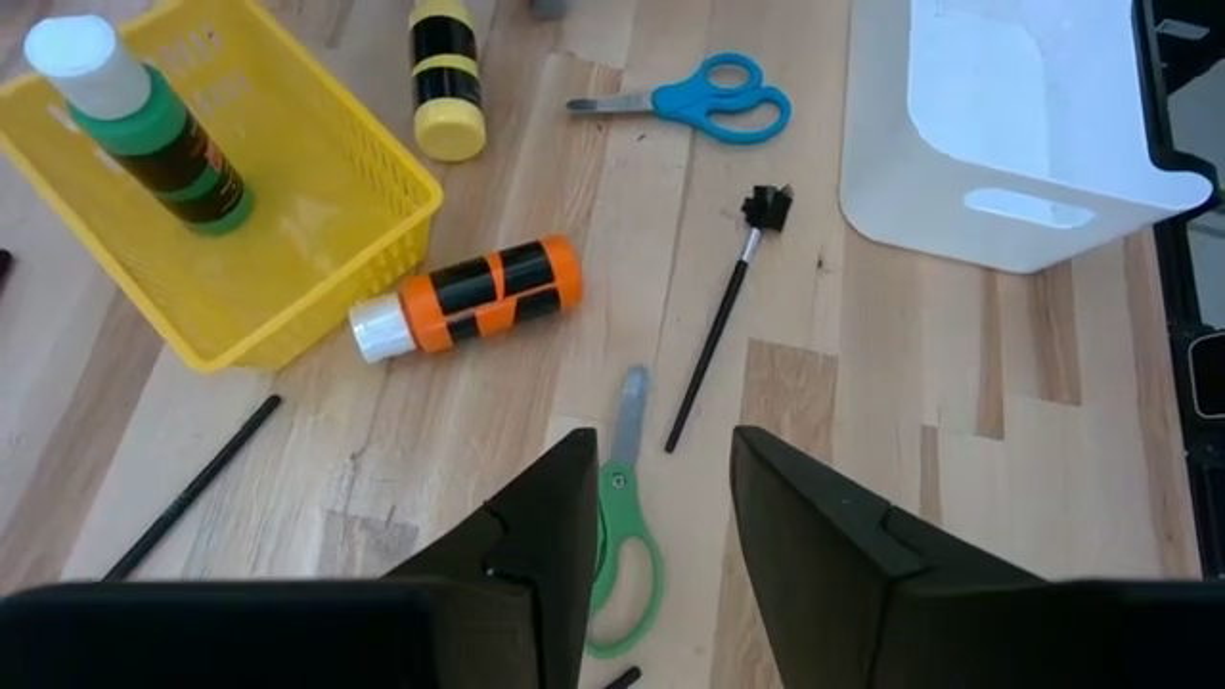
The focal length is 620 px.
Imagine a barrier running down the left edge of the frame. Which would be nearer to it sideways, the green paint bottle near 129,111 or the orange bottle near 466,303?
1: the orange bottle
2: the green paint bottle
2
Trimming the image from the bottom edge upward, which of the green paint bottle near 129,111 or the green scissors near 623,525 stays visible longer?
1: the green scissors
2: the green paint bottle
2
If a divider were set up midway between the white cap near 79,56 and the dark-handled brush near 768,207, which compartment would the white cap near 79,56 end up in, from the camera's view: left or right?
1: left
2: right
1
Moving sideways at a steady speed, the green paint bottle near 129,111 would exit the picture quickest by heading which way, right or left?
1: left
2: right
1
